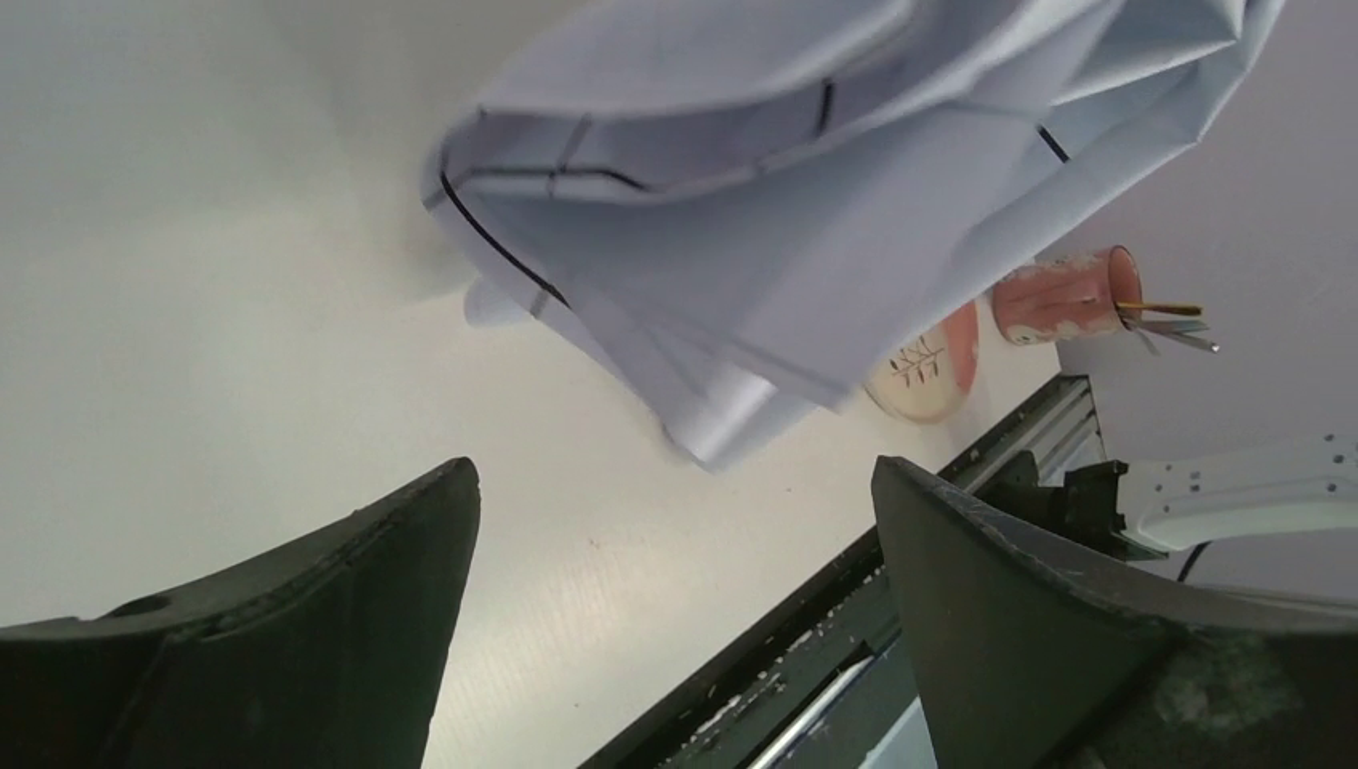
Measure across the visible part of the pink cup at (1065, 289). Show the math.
Real span ≈ 8.0 cm
Edges: (1059, 260), (1075, 336)
Span in pixels = √((1075 - 1059)² + (336 - 260)²) = 78 px
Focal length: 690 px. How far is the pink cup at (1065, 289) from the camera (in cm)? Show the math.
Depth = focal length · real span / span in pixels = 690 · 8.0 / 78 = 70.8 cm
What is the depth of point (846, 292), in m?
0.176
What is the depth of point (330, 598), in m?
0.085
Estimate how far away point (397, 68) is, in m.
0.353
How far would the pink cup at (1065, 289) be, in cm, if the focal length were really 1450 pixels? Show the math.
Depth = focal length · real span / span in pixels = 1450 · 8.0 / 78 = 148.7 cm
